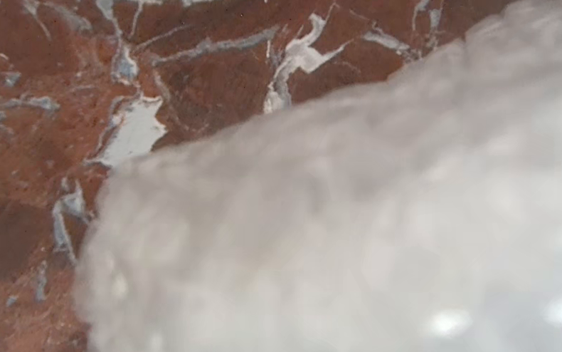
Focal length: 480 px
Distance between the spot at (x=90, y=38) and the spot at (x=178, y=4) please
A: 4.8 centimeters
B: 2.5 centimeters
B

I'd like the distance from the camera to the spot at (x=90, y=38).
A: 5.9 centimeters
B: 1.4 centimeters
C: 12.1 centimeters
D: 2.9 centimeters
C

Between the spot at (x=76, y=170) and the spot at (x=11, y=47), how far is it?
A: 6.2 centimeters
B: 3.4 centimeters
C: 20.3 centimeters
D: 11.2 centimeters
B

